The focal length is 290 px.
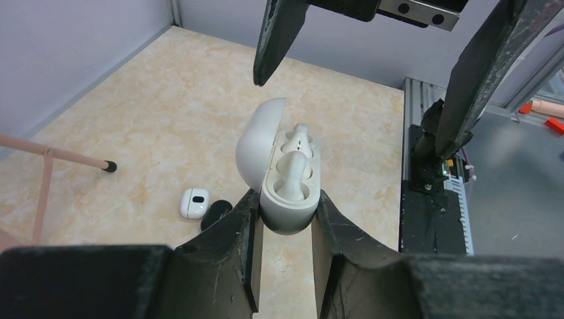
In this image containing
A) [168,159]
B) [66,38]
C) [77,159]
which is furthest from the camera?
[66,38]

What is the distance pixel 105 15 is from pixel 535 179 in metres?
1.048

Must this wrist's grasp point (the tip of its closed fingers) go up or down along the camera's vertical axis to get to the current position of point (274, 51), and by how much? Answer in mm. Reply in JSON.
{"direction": "up", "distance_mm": 71}

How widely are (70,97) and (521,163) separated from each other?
1037mm

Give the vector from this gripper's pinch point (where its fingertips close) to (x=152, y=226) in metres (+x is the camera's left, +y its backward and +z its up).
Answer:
(0.216, -0.312, -0.089)

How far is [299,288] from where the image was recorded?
1.414 ft

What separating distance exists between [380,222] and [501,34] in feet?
1.491

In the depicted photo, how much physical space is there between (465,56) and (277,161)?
10.5cm

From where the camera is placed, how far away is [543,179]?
641mm

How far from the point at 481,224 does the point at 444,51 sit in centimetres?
46.7

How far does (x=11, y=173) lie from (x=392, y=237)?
0.668 meters

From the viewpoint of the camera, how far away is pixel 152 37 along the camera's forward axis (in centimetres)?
81.5

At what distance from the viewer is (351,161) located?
607 mm

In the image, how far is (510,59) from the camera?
0.107 metres

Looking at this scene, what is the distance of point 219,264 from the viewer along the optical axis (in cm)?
5.2

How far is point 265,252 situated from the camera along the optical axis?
0.458m

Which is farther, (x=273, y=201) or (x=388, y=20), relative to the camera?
(x=388, y=20)

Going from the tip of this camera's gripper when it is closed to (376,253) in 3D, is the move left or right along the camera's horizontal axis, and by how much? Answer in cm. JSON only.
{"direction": "right", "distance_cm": 2.3}

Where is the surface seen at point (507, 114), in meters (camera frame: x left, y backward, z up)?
(-0.610, -0.784, 0.124)

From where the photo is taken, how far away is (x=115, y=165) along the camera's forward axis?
0.513 meters

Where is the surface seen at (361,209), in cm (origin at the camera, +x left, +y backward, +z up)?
(-13.9, -53.5, -9.2)

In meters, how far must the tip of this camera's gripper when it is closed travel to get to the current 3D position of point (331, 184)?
0.422

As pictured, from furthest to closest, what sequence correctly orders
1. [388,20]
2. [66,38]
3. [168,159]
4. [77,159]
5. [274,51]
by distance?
[388,20] → [66,38] → [168,159] → [77,159] → [274,51]

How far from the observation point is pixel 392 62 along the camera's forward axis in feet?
2.702

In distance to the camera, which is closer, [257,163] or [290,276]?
[257,163]

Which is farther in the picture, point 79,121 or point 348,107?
point 348,107

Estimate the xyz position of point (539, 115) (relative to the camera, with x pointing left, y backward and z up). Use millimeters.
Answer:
(-709, -796, 122)
